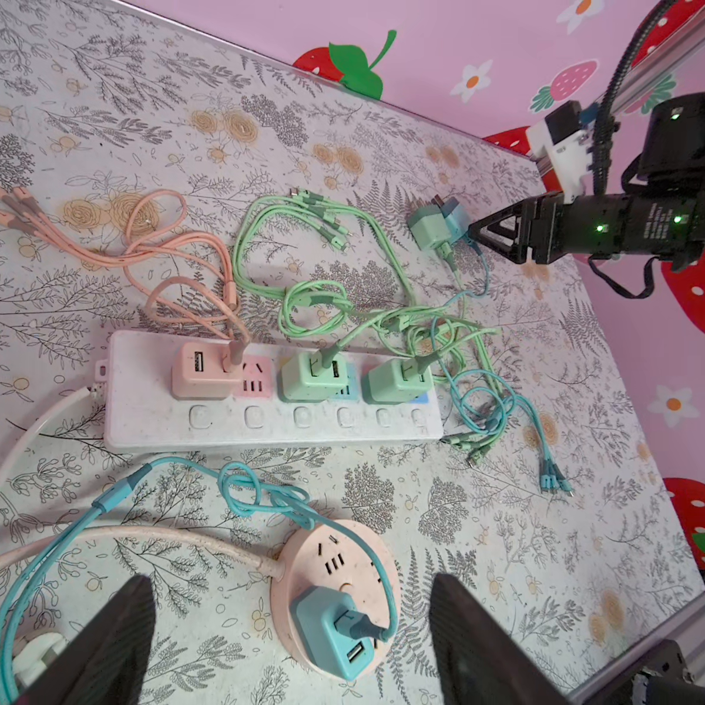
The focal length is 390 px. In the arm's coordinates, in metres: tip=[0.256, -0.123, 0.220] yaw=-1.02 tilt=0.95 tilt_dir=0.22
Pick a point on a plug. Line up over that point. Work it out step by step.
Plug: at (325, 615)
Going straight down, the gripper lands at: (160, 571)
Offset right in the picture: about 0.088 m
Offset up in the picture: about -0.023 m
Picture right, in the arm's axes = (cos(yaw), sin(yaw)) = (cos(-1.02), sin(-1.02)) = (0.523, -0.852)
Picture up, in the arm's axes = (-sin(yaw), cos(yaw)) = (0.852, 0.523)
Move = offset right * picture right + offset up * picture up = 0.088 * (0.523, -0.852) + (-0.023) * (0.852, 0.523) = (0.026, -0.087) m
Target = tip + move = (0.256, -0.123) + (0.026, -0.087) = (0.282, -0.210) m
Distance to move = sqrt(0.026^2 + (-0.087)^2) = 0.091 m
Already lined up (within 0.02 m)? 0.091 >= 0.02, so no
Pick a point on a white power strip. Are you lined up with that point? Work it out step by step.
White power strip: at (148, 419)
Going straight down, the gripper lands at: (160, 571)
Offset right in the picture: about -0.023 m
Offset up in the picture: about 0.088 m
Picture right, in the arm's axes = (cos(yaw), sin(yaw)) = (cos(-1.02), sin(-1.02)) = (0.523, -0.852)
Picture up, in the arm's axes = (-sin(yaw), cos(yaw)) = (0.852, 0.523)
Move = offset right * picture right + offset up * picture up = -0.023 * (0.523, -0.852) + 0.088 * (0.852, 0.523) = (0.063, 0.066) m
Target = tip + move = (0.256, -0.123) + (0.063, 0.066) = (0.319, -0.057) m
Distance to move = sqrt(0.063^2 + 0.066^2) = 0.091 m
Lined up (within 0.02 m)? 0.091 >= 0.02, so no
